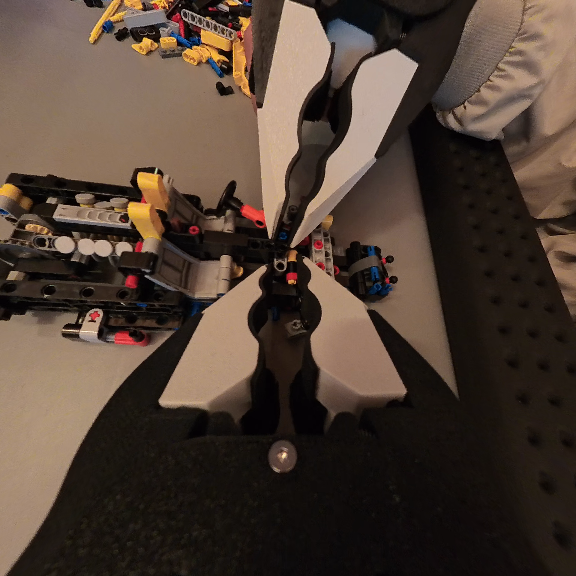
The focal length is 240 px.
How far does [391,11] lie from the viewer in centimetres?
10.3

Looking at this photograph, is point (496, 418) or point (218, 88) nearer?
point (496, 418)

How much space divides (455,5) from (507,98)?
17.0 cm

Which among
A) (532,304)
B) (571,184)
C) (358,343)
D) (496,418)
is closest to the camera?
(358,343)

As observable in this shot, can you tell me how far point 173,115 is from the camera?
0.688 ft

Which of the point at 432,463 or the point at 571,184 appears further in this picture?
the point at 571,184

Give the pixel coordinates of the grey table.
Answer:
(130, 124)

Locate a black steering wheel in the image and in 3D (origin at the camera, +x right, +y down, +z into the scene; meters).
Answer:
(227,196), at (-0.037, -0.056, 0.147)

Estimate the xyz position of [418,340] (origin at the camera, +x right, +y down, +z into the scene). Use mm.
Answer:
(93, 38, 173)

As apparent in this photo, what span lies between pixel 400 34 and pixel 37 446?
0.25 metres

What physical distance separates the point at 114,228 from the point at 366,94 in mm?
136

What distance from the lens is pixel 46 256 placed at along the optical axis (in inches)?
4.86

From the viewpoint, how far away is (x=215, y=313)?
9.4 centimetres

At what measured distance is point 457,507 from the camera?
0.04m

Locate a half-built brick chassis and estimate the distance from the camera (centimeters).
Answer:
[130,258], 10.6 centimeters

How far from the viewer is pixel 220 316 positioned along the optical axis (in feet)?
0.30

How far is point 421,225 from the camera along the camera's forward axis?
21.6cm

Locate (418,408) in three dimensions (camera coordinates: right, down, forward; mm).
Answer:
(34, 31, 63)

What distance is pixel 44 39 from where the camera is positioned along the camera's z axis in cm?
21.3

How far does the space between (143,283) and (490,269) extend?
235mm
